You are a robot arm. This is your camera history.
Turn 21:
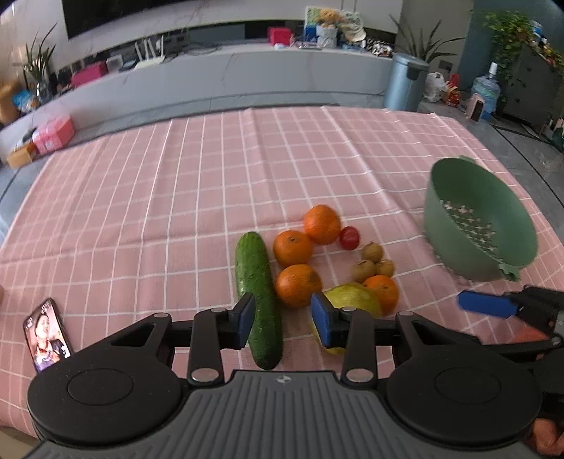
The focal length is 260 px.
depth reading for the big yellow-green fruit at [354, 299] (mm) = 212
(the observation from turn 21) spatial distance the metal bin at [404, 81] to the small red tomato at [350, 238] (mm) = 1513
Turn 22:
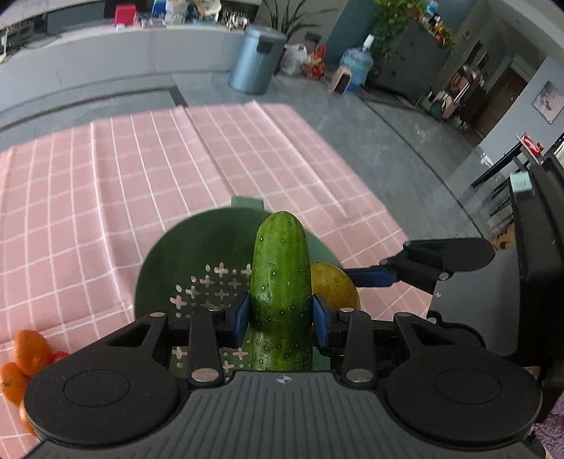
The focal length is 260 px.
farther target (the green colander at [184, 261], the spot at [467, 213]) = spot at [467, 213]
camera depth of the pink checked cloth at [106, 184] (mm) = 289
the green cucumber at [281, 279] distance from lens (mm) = 136
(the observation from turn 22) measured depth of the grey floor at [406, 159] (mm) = 1648
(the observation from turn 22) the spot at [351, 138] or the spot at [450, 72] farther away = spot at [450, 72]
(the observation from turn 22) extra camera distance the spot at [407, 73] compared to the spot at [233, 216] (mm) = 1974
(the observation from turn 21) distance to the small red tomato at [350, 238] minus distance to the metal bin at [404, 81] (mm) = -984
